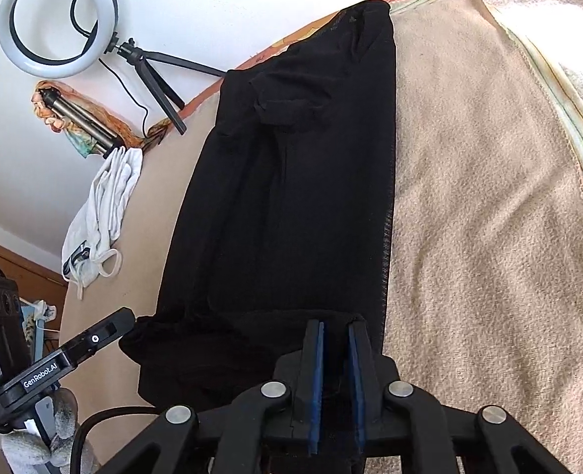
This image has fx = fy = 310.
From the bed @ (488, 247), how far is the spot at (379, 190)? Tell me briefly.
Answer: 2.6 inches or so.
From the spot at (500, 150), how far is the spot at (461, 75)? Tell me briefly.
Answer: 3.0 inches or so.
From the spot at (217, 217), how far is the spot at (560, 181)? Tell me briefly.
Answer: 9.6 inches or so.
From the spot at (271, 49), how far is the spot at (229, 194)? Tell me briefly.
Answer: 12.5 inches or so.
Going by depth from the camera, is the bed @ (488, 247) the nearer one relative to the spot at (271, 49)?
Answer: yes
Which has more distance from the camera: the spot at (500, 150) or the spot at (229, 194)? Answer in a sentence.
Answer: The farther one is the spot at (229, 194).
